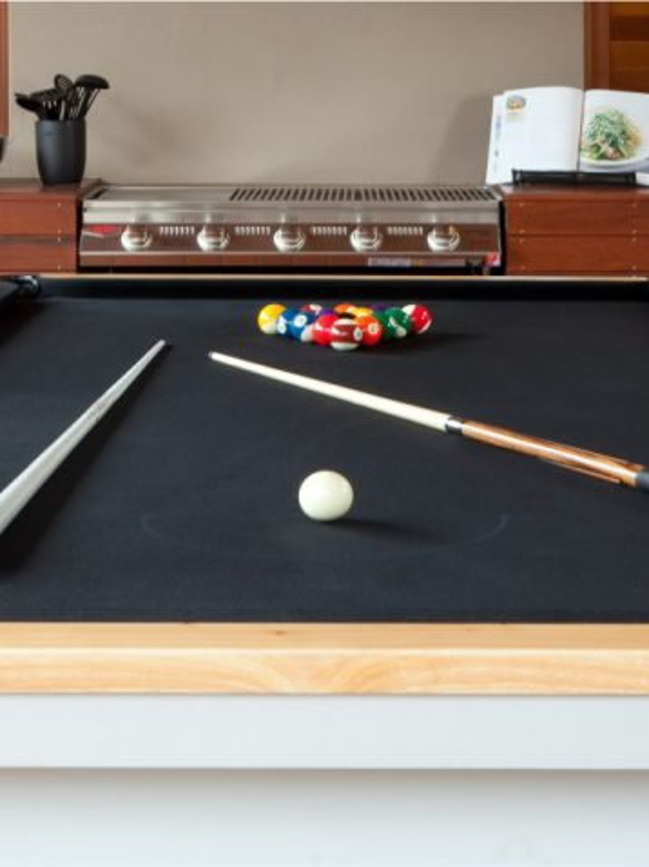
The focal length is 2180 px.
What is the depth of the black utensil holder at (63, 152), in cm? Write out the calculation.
Edge pixels: (60, 120), (60, 187)
Actual span ≈ 16.3 cm
Apparent span = 187 - 120 = 67 px
Depth = focal length × actual span / apparent span = 2180 × 16.3 / 67 = 530.4 cm
